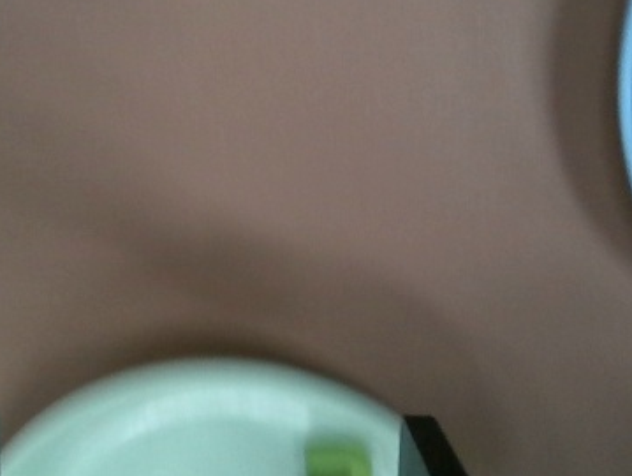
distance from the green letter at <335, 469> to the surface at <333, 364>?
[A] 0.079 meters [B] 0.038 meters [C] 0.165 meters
B
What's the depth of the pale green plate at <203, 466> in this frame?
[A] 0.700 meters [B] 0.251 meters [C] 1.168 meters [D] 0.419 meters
B
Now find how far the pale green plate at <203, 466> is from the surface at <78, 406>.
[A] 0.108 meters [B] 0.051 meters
B
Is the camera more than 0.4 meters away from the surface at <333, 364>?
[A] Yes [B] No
B
